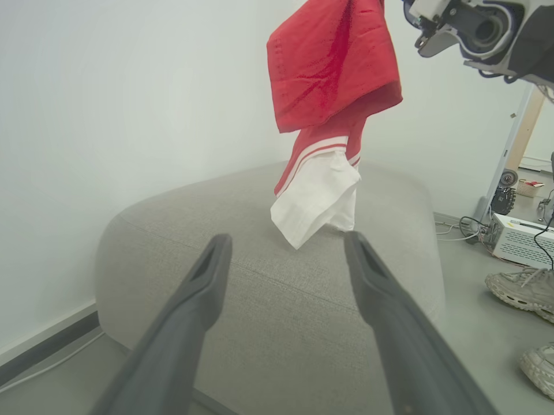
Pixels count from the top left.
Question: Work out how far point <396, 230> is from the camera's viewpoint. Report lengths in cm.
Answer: 47 cm

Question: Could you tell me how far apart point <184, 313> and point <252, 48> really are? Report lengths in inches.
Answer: 37 in

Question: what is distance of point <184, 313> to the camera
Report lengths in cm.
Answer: 8 cm

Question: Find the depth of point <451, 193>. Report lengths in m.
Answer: 1.46 m

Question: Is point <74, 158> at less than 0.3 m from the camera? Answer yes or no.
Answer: no

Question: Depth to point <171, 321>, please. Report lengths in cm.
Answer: 7 cm

